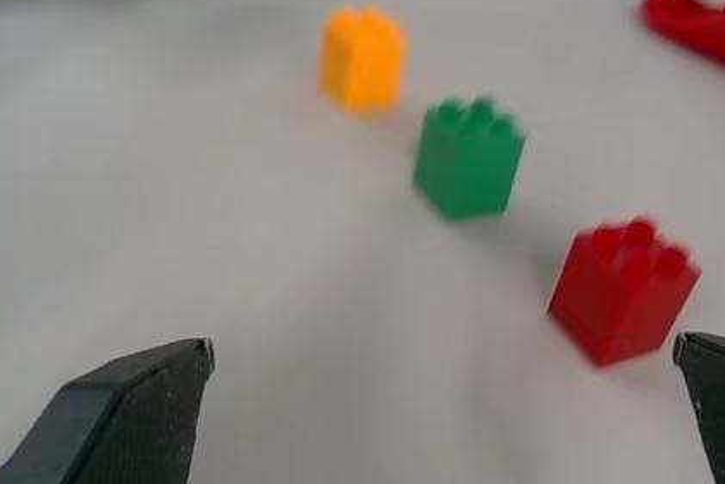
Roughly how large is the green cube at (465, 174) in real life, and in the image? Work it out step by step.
Actual size ≈ 4.9 cm
Opposite edges: (456, 219), (481, 97)
Size in pixels = √((481 - 456)² + (219 - 97)²) = 125 px
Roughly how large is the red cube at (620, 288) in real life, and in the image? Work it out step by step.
Actual size ≈ 4.7 cm
Opposite edges: (587, 353), (654, 225)
Size in pixels = √((654 - 587)² + (353 - 225)²) = 144 px
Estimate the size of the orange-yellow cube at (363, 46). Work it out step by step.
Actual size ≈ 4.9 cm
Opposite edges: (355, 111), (368, 7)
Size in pixels = √((368 - 355)² + (111 - 7)²) = 105 px
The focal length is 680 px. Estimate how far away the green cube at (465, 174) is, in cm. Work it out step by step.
Depth = focal length × actual size / size in pixels = 680 × 4.9 / 125 = 26.7 cm
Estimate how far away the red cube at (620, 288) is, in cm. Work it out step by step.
Depth = focal length × actual size / size in pixels = 680 × 4.7 / 144 = 22.2 cm
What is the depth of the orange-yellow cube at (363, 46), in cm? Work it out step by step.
Depth = focal length × actual size / size in pixels = 680 × 4.9 / 105 = 31.7 cm
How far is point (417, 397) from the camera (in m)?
0.21
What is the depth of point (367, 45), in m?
0.32
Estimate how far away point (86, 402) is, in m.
0.07
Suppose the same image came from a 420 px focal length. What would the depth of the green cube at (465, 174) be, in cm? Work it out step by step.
Depth = focal length × actual size / size in pixels = 420 × 4.9 / 125 = 16.5 cm
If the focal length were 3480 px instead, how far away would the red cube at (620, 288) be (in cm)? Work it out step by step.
Depth = focal length × actual size / size in pixels = 3480 × 4.7 / 144 = 113.6 cm
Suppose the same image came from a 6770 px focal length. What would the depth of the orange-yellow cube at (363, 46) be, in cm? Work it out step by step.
Depth = focal length × actual size / size in pixels = 6770 × 4.9 / 105 = 315.9 cm
